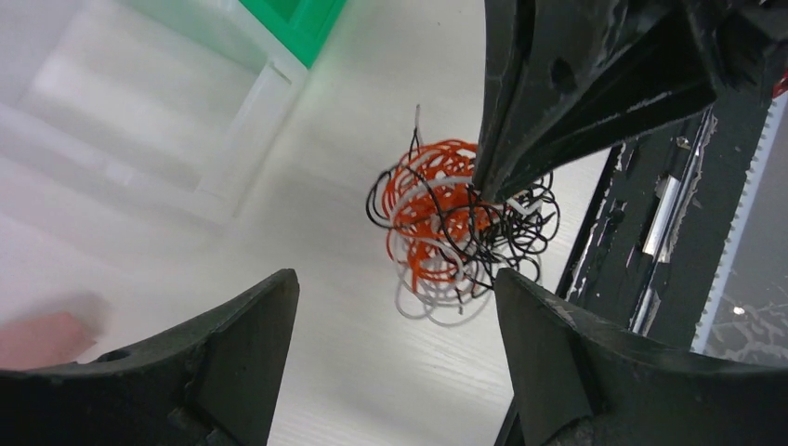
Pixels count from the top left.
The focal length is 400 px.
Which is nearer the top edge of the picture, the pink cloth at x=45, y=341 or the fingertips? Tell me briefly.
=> The fingertips are nearer the top of the picture than the pink cloth at x=45, y=341.
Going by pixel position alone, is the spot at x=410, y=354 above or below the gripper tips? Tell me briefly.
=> The spot at x=410, y=354 appears below the gripper tips in the frame.
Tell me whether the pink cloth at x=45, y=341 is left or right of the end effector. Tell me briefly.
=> That's left.
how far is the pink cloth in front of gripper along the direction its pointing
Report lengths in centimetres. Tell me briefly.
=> 1.6 centimeters along the approach axis.
